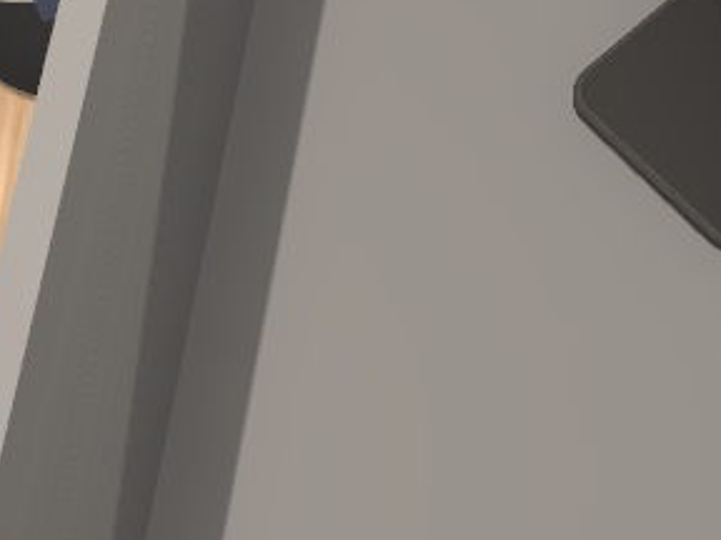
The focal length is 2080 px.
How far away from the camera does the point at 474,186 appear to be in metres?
0.640

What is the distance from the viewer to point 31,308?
0.456m

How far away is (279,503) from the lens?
0.609m

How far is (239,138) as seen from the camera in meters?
0.651

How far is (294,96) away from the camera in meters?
0.655

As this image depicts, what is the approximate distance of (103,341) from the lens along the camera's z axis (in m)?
0.524

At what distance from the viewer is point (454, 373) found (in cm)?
61.9

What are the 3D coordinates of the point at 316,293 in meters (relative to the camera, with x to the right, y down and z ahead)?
(-0.013, 0.007, 0.631)

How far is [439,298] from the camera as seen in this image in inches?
24.72

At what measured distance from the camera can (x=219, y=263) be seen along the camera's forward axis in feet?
2.089

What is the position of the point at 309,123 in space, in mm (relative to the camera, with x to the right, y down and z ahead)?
(-16, -46, 651)
